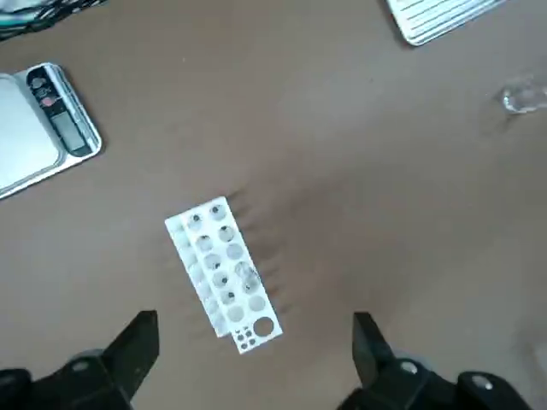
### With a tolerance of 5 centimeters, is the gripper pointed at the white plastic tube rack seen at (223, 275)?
no

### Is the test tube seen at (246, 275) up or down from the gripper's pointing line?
down

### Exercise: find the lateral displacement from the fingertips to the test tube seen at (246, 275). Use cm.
left by 3.8 centimeters

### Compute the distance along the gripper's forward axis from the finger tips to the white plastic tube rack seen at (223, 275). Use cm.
30.4 centimeters

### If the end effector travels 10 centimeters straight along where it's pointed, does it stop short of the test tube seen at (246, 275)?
yes

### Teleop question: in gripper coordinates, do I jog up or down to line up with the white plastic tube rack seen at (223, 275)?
down

